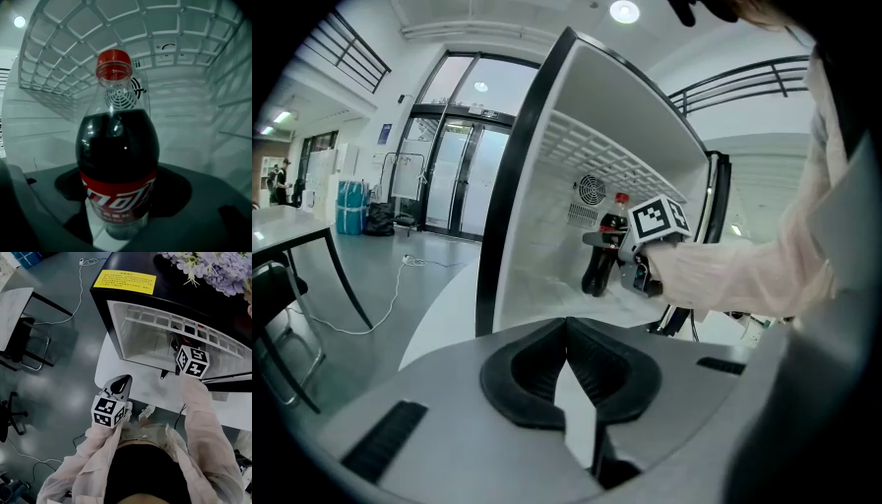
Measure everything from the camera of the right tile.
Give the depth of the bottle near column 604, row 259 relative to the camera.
In camera coordinates, the bottle near column 604, row 259 has a depth of 0.323 metres.
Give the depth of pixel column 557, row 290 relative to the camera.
In camera coordinates, pixel column 557, row 290 has a depth of 0.332 metres.
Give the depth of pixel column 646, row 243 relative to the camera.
In camera coordinates, pixel column 646, row 243 has a depth of 0.223 metres.
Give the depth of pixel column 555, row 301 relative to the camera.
In camera coordinates, pixel column 555, row 301 has a depth of 0.286 metres.
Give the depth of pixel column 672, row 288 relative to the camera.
In camera coordinates, pixel column 672, row 288 has a depth of 0.196 metres.
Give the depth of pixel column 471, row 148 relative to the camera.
In camera coordinates, pixel column 471, row 148 has a depth of 2.287 metres.
